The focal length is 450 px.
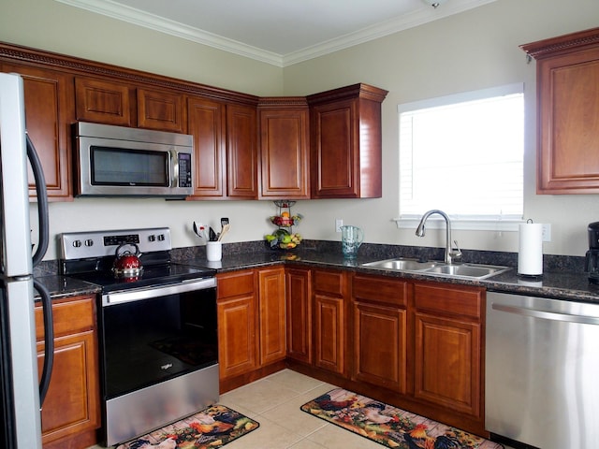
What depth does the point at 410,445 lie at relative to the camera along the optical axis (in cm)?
245

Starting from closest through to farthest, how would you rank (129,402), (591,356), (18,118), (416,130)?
1. (18,118)
2. (591,356)
3. (129,402)
4. (416,130)

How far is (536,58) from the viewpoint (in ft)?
8.07

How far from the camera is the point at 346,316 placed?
10.3ft

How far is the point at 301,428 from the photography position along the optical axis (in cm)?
266

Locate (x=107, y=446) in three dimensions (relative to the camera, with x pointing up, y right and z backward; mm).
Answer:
(-1227, -1062, -2467)

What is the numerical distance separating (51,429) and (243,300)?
138 centimetres

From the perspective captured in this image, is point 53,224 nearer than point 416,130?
Yes

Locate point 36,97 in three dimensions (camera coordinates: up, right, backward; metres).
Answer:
(0.71, -1.48, -2.51)

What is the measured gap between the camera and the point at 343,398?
3.05m

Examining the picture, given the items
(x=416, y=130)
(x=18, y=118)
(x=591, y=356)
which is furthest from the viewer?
(x=416, y=130)

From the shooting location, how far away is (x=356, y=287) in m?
3.06

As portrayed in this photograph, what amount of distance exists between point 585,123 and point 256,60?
2.81 metres

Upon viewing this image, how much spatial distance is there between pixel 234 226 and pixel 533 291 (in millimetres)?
2437

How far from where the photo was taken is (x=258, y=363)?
11.0 ft

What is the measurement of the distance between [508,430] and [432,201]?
1.59 metres

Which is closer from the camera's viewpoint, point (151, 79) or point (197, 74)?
point (151, 79)

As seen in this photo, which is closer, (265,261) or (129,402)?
(129,402)

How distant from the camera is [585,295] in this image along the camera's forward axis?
2.08m

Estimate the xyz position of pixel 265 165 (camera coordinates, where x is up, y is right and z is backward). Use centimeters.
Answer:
(50, -29, -374)

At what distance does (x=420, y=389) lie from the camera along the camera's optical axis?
108 inches

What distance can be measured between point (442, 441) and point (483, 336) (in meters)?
0.63

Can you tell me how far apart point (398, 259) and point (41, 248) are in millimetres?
2519
